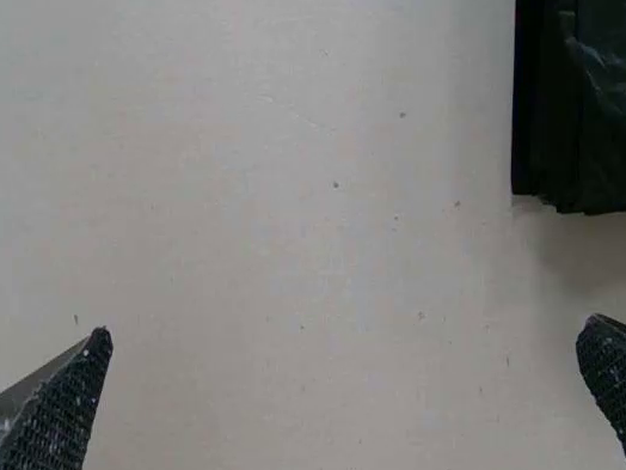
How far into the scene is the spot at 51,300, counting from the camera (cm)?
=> About 55.8 cm.
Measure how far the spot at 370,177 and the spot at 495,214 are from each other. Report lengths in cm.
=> About 11.2 cm.
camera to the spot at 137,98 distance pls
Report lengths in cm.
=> About 53.4 cm.
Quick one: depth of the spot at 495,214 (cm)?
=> About 52.1 cm.
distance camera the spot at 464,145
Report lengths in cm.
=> About 51.7 cm.
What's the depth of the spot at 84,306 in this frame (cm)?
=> About 55.6 cm.
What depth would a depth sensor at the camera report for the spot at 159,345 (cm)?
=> About 55.4 cm.
